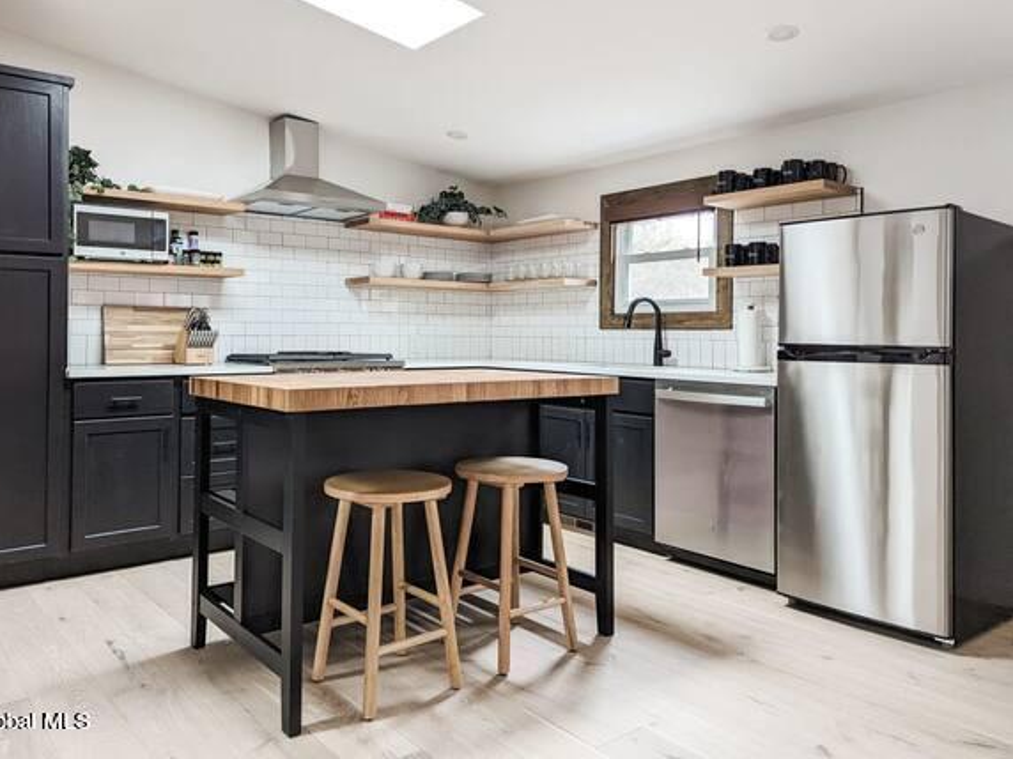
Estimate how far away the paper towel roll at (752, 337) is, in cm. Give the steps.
Endpoints: (748, 304), (752, 370)
Real span ≈ 34.0 cm
Span in the image = √((752 - 748)² + (370 - 304)²) = 66 px
Focal length ≈ 770 px
Depth = focal length × real span / span in the image = 770 × 34.0 / 66 = 396.7 cm
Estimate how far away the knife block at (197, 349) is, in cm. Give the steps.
Endpoints: (173, 349), (215, 349)
Real span ≈ 23.4 cm
Span in the image = 215 - 173 = 42 px
Depth = focal length × real span / span in the image = 770 × 23.4 / 42 = 429.0 cm
